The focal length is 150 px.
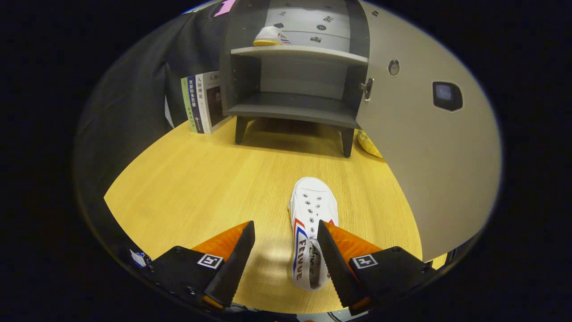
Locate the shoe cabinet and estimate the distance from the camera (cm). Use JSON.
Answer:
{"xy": [295, 80], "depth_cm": 47.5}

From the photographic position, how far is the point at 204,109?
38.8cm

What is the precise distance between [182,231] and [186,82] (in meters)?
0.494

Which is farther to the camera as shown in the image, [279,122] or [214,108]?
[279,122]

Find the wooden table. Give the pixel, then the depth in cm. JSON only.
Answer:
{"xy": [187, 188], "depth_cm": 25.7}

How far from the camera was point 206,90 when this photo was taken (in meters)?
0.350

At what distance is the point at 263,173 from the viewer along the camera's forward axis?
0.316m

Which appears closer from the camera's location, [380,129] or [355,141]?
[380,129]

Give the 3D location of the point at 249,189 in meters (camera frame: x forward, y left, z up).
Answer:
(0.275, 0.078, -0.051)

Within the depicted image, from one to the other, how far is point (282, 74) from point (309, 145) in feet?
1.159

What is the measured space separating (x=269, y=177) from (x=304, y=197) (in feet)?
0.358

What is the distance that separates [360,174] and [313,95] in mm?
389

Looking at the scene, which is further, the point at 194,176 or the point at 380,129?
the point at 194,176

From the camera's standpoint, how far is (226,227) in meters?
0.204

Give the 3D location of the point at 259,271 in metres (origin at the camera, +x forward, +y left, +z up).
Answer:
(0.151, 0.042, -0.167)

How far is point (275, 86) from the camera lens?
1.636 ft

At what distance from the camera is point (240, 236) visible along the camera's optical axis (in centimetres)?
10.8

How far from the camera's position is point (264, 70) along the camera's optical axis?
1.487 feet

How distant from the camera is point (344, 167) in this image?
35.0 centimetres
